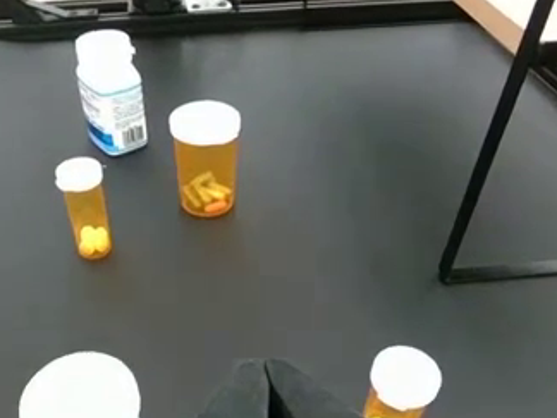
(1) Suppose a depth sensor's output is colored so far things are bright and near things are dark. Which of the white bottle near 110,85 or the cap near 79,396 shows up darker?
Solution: the cap
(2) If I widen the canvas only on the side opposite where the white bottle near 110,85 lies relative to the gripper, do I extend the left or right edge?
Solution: right
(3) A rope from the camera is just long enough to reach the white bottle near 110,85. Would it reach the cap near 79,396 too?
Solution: yes
